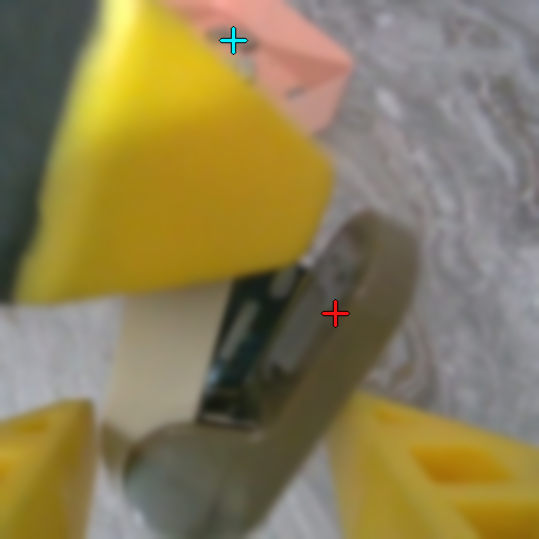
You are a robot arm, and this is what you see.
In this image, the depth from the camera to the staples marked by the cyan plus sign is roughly 15.8in.
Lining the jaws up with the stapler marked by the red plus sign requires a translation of 0.7in right and 1.2in up.
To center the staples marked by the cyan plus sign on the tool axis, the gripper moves 0.9in right and 1.5in up.
